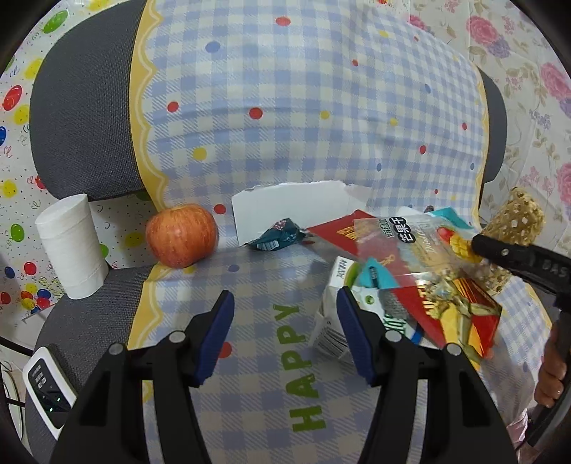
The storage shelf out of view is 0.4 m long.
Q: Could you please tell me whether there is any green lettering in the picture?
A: Yes, there is green lettering in the picture.
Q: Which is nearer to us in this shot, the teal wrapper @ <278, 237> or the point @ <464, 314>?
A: the point @ <464, 314>
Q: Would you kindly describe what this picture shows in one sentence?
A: A pile of colourful wrappers and packets, a round reddish fruit and a white cup-like object rest on and beside a blue checked cloth draped over a dark padded surface, with black gripper parts in view.
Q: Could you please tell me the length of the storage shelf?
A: It is 0.4 m long.
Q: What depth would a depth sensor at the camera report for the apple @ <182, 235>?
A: 20.1 centimeters
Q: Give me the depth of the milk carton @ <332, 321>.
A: 12.6 centimeters
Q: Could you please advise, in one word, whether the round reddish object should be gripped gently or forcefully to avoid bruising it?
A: Gently
